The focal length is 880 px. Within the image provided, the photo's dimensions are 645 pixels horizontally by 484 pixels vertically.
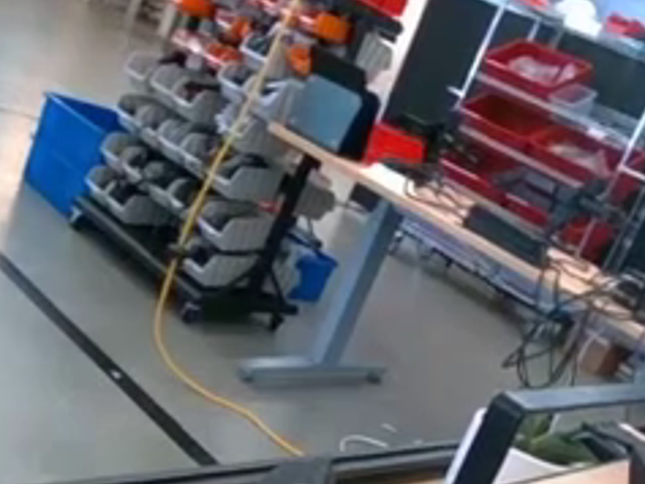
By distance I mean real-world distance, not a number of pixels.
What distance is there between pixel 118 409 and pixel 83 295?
0.759 metres

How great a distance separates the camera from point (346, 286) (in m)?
3.117

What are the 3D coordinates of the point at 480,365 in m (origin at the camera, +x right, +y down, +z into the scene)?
(0.769, 0.602, 4.193)

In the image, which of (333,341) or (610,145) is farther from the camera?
(610,145)

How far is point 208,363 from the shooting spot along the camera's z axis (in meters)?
2.918

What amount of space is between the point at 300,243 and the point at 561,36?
8.848ft

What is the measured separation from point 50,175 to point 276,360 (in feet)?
4.662

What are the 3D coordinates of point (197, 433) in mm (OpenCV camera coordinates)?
(-340, 531, 2427)

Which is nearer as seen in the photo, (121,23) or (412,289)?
(412,289)

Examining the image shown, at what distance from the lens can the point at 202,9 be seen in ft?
11.321

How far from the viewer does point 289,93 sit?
9.534ft

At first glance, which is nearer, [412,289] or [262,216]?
[262,216]

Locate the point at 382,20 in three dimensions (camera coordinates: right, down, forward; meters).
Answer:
(0.213, -0.746, 3.091)

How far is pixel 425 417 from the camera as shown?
323.3 centimetres

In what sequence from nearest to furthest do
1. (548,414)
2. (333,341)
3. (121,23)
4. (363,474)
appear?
(548,414) < (363,474) < (333,341) < (121,23)

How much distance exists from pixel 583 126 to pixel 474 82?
719 mm

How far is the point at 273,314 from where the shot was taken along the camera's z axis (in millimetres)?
3489

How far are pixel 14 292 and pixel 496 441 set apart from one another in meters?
2.798

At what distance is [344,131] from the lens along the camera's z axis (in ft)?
9.073

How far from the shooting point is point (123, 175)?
134.89 inches

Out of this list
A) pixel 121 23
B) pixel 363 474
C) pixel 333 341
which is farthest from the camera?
pixel 121 23

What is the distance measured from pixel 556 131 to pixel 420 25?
112.1 cm

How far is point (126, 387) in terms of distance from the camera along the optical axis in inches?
98.80
